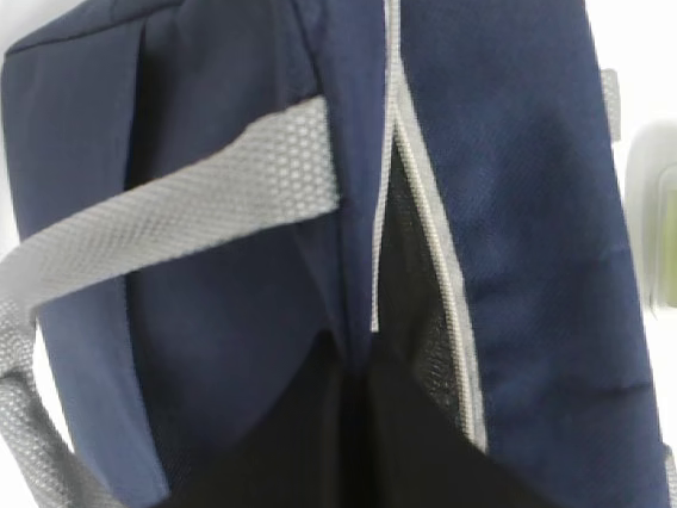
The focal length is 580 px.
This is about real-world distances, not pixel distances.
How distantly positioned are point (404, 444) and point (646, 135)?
1.425 feet

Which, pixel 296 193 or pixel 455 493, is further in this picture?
pixel 296 193

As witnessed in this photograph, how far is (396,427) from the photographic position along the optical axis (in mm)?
82

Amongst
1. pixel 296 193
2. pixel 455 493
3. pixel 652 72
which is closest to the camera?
pixel 455 493

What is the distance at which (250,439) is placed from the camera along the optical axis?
7.8cm

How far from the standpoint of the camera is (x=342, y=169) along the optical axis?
10.3cm

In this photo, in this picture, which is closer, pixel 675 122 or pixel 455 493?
pixel 455 493

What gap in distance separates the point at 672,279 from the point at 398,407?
16.08 inches

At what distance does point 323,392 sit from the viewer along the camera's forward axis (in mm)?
91

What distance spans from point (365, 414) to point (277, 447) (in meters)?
0.02

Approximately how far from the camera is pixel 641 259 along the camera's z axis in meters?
0.44

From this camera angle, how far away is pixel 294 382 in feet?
0.31

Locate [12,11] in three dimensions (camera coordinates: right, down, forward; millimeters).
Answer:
(-159, -119, 287)

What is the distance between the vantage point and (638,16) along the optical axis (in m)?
0.42

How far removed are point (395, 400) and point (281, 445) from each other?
0.02m

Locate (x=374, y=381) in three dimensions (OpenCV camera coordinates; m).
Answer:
(0.006, 0.021, 0.096)

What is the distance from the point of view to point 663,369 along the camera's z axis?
1.614 feet

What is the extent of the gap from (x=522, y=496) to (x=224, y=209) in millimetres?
67

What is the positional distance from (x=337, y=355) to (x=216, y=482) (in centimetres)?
4.2

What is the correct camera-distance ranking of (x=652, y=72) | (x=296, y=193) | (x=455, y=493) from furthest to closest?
(x=652, y=72) > (x=296, y=193) > (x=455, y=493)

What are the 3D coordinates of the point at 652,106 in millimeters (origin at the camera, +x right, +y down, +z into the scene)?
(233, -110, 434)

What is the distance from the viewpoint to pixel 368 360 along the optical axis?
0.10 metres

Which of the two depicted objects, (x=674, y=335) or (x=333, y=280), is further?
(x=674, y=335)
